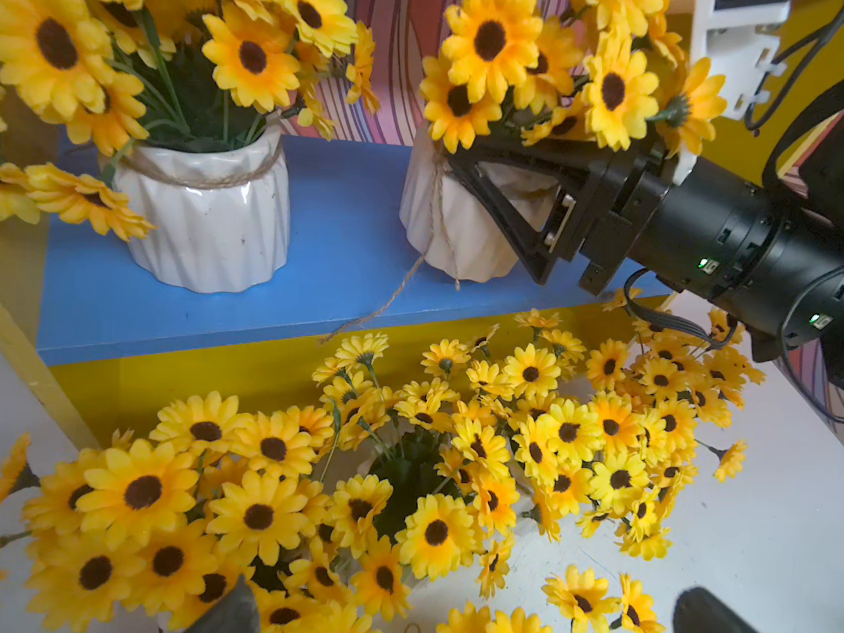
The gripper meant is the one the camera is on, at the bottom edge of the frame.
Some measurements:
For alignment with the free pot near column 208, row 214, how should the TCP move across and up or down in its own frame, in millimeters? 128 mm to the left and 57 mm up
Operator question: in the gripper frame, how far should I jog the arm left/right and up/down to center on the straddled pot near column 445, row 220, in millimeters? 10 mm to the left and 50 mm up
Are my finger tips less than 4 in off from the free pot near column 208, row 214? No
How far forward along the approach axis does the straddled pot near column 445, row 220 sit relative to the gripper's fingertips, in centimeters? 19.4 cm
